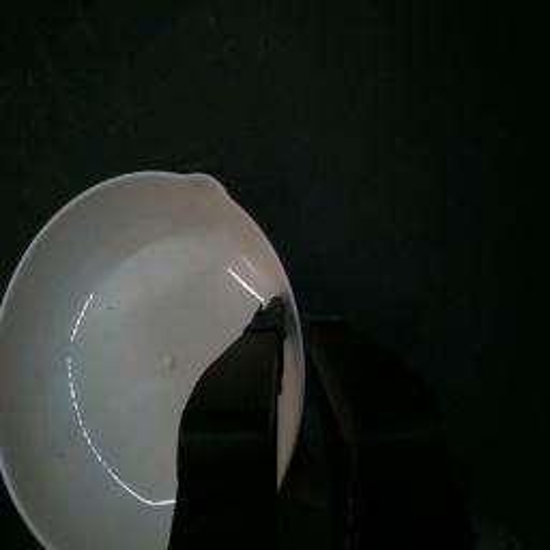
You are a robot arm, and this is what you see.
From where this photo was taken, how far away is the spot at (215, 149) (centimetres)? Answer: around 16.0 cm
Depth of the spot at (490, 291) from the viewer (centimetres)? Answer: around 15.6 cm
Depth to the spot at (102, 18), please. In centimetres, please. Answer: around 16.3 cm
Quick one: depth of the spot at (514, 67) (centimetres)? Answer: around 15.8 cm
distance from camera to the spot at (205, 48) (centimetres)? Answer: around 16.2 cm
